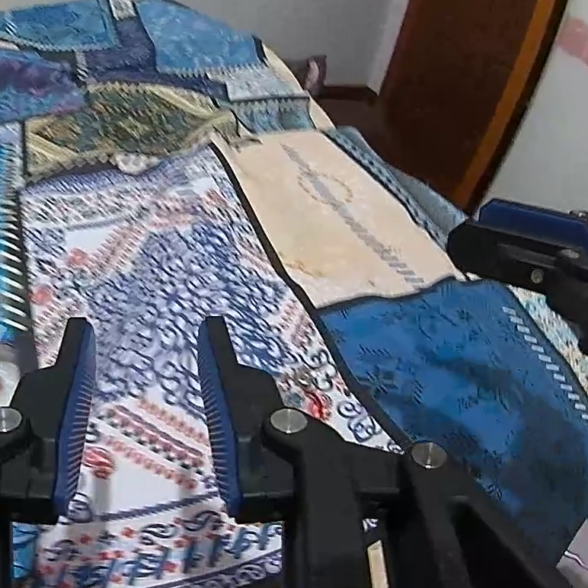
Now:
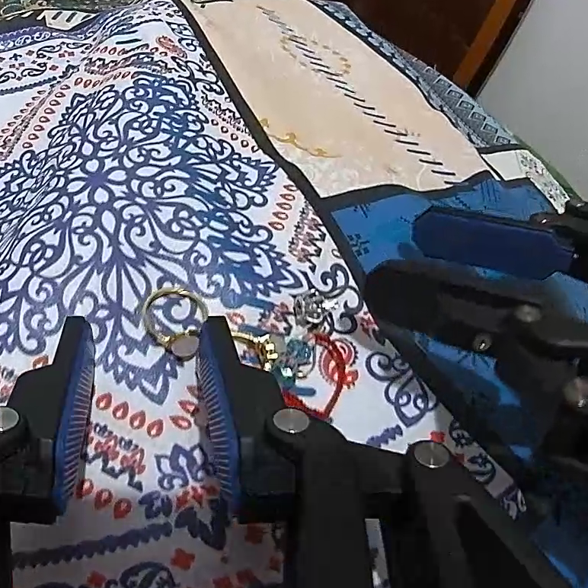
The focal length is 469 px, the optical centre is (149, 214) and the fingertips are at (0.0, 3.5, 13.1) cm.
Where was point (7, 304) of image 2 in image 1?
[120, 371]
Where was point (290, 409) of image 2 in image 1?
[288, 409]
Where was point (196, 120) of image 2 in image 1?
[234, 255]
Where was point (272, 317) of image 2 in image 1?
[279, 381]
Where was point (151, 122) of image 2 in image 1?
[204, 258]
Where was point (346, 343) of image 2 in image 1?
[324, 396]
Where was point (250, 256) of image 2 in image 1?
[266, 344]
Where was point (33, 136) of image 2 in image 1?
[120, 262]
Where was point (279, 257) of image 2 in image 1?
[284, 345]
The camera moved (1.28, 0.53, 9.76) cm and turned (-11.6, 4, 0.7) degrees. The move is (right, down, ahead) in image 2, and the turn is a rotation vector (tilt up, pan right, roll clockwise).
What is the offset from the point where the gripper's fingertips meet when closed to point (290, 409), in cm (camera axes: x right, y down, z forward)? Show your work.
In image 1: (288, 409)
Lens distortion: too large to triangulate
Depth by eye ≈ 8.0 cm
Right of the camera ≈ 2.6 cm
Down from the camera ≈ 3.6 cm
From the fingertips = (right, down, depth) - fingertips = (2.6, 3.6, 8.0) - (0.0, 3.5, 13.1) = (2.6, 0.1, -5.1) cm
If I closed now, would that point be between the fingertips? maybe
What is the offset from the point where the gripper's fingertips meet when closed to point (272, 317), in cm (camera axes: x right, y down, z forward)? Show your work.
In image 1: (279, 381)
Lens distortion: too large to triangulate
Depth by eye ≈ 13.5 cm
Right of the camera ≈ 3.7 cm
Down from the camera ≈ 3.1 cm
From the fingertips = (right, down, depth) - fingertips = (3.7, 3.1, 13.5) - (0.0, 3.5, 13.1) = (3.7, -0.4, 0.4) cm
If I closed now, would that point be between the fingertips? maybe
